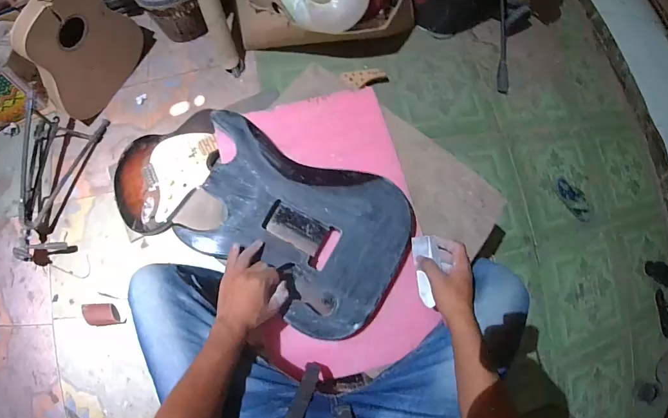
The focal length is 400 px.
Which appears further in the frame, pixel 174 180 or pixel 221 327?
pixel 174 180

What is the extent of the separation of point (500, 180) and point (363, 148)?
644mm

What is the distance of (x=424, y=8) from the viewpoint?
126.4cm

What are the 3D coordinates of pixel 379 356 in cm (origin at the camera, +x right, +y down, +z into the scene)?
(8.8, 26.7, 68.2)

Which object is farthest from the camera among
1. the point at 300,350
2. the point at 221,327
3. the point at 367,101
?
the point at 367,101

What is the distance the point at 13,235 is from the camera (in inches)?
40.81

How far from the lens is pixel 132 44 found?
1.16 m

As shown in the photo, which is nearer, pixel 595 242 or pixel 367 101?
pixel 367 101

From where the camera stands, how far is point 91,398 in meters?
0.94

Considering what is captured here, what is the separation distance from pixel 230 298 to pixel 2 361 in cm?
109.1

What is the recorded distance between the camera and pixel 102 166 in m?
1.14

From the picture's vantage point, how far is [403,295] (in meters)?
0.69

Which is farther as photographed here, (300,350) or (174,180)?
(174,180)

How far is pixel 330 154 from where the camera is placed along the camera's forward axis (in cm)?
76.0

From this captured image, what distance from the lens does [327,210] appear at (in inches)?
27.04

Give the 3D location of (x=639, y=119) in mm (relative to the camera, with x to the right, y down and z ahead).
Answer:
(1309, -368, 1267)

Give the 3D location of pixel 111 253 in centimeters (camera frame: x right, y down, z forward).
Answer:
(-68.0, 13.9, 107.3)

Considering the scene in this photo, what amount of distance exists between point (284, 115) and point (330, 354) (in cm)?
46.8

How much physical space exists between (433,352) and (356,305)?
15.2 centimetres

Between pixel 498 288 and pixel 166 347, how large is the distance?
0.55m

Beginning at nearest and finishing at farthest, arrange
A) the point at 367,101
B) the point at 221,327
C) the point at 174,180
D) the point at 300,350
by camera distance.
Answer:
the point at 221,327
the point at 300,350
the point at 367,101
the point at 174,180

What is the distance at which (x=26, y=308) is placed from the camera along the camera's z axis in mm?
982

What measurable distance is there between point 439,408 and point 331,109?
0.58 meters
